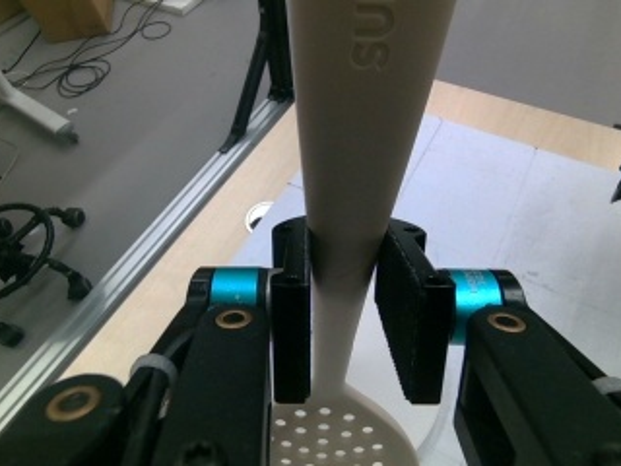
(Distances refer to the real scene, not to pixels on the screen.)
The segment joining point x=218, y=65 and point x=497, y=74 has a length of 1.10 meters.
The segment joining point x=499, y=61 and point x=12, y=395 has a length of 1.94 meters.
The segment joining point x=484, y=253 and point x=167, y=20 has a length of 1.98 meters.
The nearer to the camera, of point x=12, y=395 and point x=218, y=65, is point x=12, y=395.
Along the camera's viewing axis, point x=499, y=61 is 1.65 meters out.
Depth comparison of point x=484, y=253 and point x=497, y=74: the farther is point x=497, y=74.
